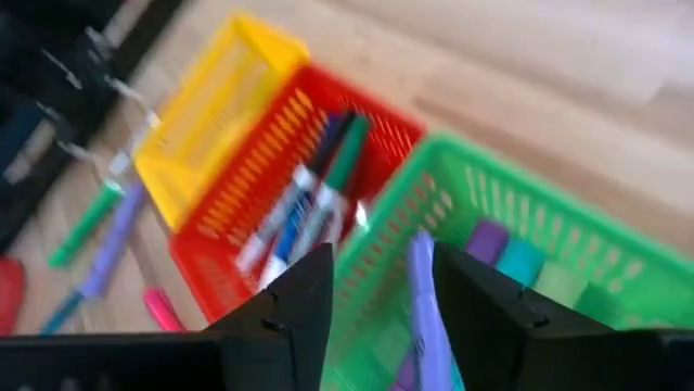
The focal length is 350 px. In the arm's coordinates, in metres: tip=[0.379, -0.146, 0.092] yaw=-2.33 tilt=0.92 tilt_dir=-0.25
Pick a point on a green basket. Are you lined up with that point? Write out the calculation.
Green basket: pixel (453, 186)
Spot straight below the gripper: (471, 292)
Gap right in the image ≈ 0.005 m (measured parallel to the ground, though from here the point appears left of the landing spot)
Gap up in the image ≈ 0.050 m
Image right, in the arm's axes = (cos(yaw), sin(yaw)) = (cos(-2.33), sin(-2.33)) = (-0.688, -0.725)
Image up, in the arm's axes = (-sin(yaw), cos(yaw)) = (0.725, -0.688)
Move = gap right × image right + gap up × image up = 0.005 × (-0.688, -0.725) + 0.050 × (0.725, -0.688) = (0.033, -0.038) m
New position = tip + move = (0.379, -0.146) + (0.033, -0.038) = (0.412, -0.184) m
Distance to move = √(0.033² + (-0.038)²) = 0.050 m
Lined up (within 0.02 m)? 0.050 ≥ 0.02, so no
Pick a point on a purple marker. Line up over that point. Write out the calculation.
Purple marker: pixel (429, 338)
Spot straight below the gripper: (471, 292)
Gap right in the image ≈ -0.011 m
Gap up in the image ≈ -0.023 m
Image right, in the arm's axes = (cos(yaw), sin(yaw)) = (cos(-2.33), sin(-2.33)) = (-0.688, -0.725)
Image up, in the arm's axes = (-sin(yaw), cos(yaw)) = (0.725, -0.688)
Move = gap right × image right + gap up × image up = -0.011 × (-0.688, -0.725) + (-0.023) × (0.725, -0.688) = (-0.009, 0.024) m
New position = tip + move = (0.379, -0.146) + (-0.009, 0.024) = (0.370, -0.122) m
Distance to move = √((-0.009)² + 0.024²) = 0.026 m
Lined up before moving (within 0.02 m)? 0.026 ≥ 0.02, so no
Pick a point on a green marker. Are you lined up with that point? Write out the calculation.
Green marker: pixel (112, 193)
Spot straight below the gripper: (471, 292)
Gap right in the image ≈ -0.371 m
Gap up in the image ≈ 0.128 m
Image right, in the arm's axes = (cos(yaw), sin(yaw)) = (cos(-2.33), sin(-2.33)) = (-0.688, -0.725)
Image up, in the arm's axes = (-sin(yaw), cos(yaw)) = (0.725, -0.688)
Move = gap right × image right + gap up × image up = -0.371 × (-0.688, -0.725) + 0.128 × (0.725, -0.688) = (0.348, 0.181) m
New position = tip + move = (0.379, -0.146) + (0.348, 0.181) = (0.727, 0.035) m
Distance to move = √(0.348² + 0.181²) = 0.392 m
Lined up (within 0.02 m)? 0.392 ≥ 0.02, so no
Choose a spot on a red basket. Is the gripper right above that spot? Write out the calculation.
Red basket: pixel (225, 217)
Spot straight below the gripper: (471, 292)
Gap right in the image ≈ -0.151 m
Gap up in the image ≈ 0.056 m
Image right, in the arm's axes = (cos(yaw), sin(yaw)) = (cos(-2.33), sin(-2.33)) = (-0.688, -0.725)
Image up, in the arm's axes = (-sin(yaw), cos(yaw)) = (0.725, -0.688)
Move = gap right × image right + gap up × image up = -0.151 × (-0.688, -0.725) + 0.056 × (0.725, -0.688) = (0.144, 0.071) m
New position = tip + move = (0.379, -0.146) + (0.144, 0.071) = (0.523, -0.075) m
Distance to move = √(0.144² + 0.071²) = 0.161 m
Lined up (within 0.02 m)? 0.161 ≥ 0.02, so no
